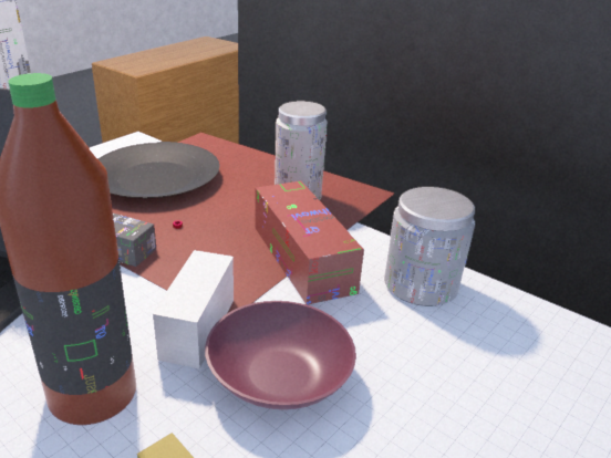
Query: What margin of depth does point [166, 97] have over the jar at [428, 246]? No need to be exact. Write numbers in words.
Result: One thousand four hundred sixty-four millimetres.
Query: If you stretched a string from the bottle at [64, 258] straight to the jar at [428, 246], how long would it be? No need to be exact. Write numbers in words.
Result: Three hundred ninety-two millimetres.
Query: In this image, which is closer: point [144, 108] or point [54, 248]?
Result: Point [54, 248].
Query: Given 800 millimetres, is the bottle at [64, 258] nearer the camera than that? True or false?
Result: True.
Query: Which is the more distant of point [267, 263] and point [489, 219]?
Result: Point [489, 219].
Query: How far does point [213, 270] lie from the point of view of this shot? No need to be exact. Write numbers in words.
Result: Six hundred twenty-six millimetres.
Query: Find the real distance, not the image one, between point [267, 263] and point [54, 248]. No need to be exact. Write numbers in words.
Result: Three hundred sixty-nine millimetres.
